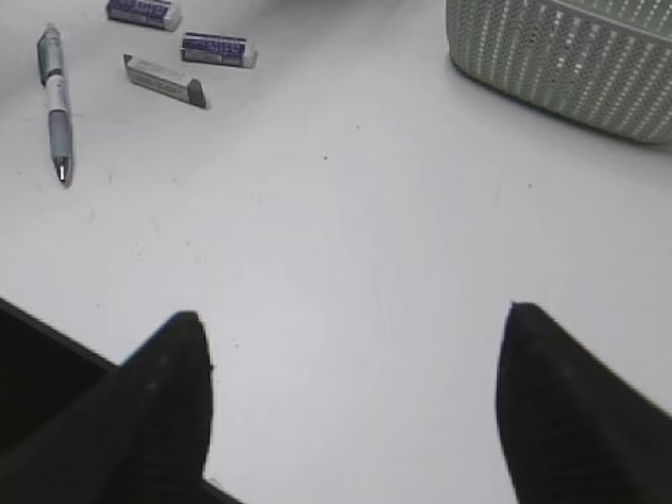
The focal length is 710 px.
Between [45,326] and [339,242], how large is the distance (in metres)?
0.157

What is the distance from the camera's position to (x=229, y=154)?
43.7cm

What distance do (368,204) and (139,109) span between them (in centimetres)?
16.0

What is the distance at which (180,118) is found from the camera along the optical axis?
1.484 feet

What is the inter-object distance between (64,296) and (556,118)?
1.074ft

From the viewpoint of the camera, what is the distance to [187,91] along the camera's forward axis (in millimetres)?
456

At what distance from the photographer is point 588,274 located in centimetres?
40.1

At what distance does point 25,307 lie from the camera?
0.371 metres

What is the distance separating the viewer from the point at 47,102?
45.3 cm

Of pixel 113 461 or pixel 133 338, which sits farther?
pixel 133 338

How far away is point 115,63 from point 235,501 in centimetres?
30.0

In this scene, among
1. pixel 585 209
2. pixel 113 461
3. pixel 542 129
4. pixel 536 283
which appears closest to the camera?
pixel 113 461

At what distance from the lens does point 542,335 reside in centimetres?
10.5

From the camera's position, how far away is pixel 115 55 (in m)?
0.481

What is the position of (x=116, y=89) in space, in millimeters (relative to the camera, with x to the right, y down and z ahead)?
(-142, -106, 463)

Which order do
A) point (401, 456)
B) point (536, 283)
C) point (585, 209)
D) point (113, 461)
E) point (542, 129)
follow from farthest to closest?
point (542, 129) > point (585, 209) > point (536, 283) > point (401, 456) > point (113, 461)

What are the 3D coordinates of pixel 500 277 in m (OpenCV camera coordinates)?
(0.092, 0.014, 0.396)

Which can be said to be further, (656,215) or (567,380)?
(656,215)

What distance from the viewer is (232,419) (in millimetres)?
343

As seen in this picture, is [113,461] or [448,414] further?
[448,414]

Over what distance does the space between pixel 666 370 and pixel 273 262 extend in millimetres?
216

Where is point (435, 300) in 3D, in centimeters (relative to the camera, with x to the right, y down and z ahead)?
(5.4, 2.6, 38.5)

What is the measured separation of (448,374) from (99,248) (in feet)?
0.650
